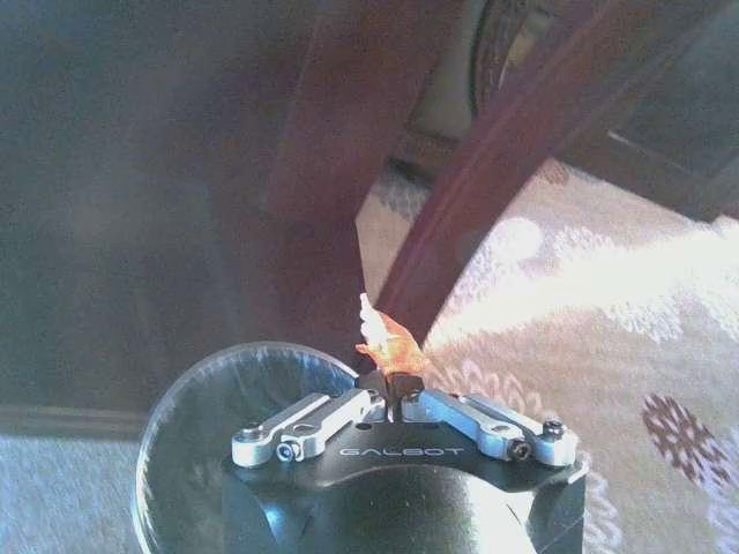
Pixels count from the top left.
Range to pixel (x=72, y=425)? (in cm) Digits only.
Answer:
51.9
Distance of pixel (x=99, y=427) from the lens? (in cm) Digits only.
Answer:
52.9
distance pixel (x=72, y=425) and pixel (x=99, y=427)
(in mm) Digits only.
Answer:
29
